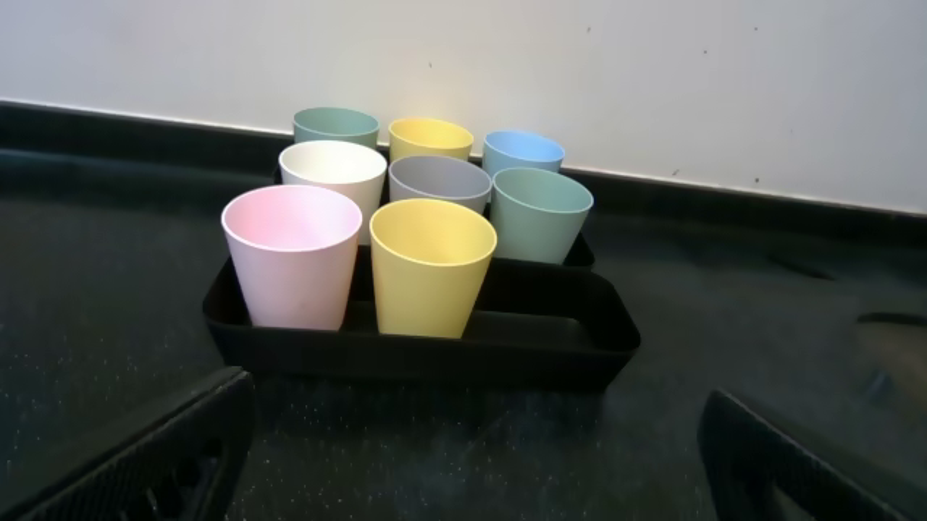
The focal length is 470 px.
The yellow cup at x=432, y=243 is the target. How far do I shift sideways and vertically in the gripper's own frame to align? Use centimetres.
To line the gripper up with the yellow cup at x=432, y=243 in its own frame, it should move 2.7 cm left and 5.1 cm down.
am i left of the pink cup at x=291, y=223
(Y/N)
N
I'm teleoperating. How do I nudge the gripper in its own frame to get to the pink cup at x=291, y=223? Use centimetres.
In the end effector's own frame, reaching the pink cup at x=291, y=223 takes a move of 11.4 cm left, 3.5 cm down and 19.5 cm forward.
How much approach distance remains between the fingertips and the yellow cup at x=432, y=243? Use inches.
The approach depth from the fingertips to the yellow cup at x=432, y=243 is about 8.1 in.
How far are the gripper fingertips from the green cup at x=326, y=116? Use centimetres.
The green cup at x=326, y=116 is located 38.6 cm from the end effector's fingertips.
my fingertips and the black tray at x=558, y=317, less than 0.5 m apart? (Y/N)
Y
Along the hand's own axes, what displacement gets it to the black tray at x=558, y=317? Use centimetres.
The fingertips will meet the black tray at x=558, y=317 after a gripper-frame move of 6.5 cm right, 12.4 cm down and 23.5 cm forward.
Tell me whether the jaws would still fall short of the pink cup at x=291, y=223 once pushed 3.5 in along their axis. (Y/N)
Y
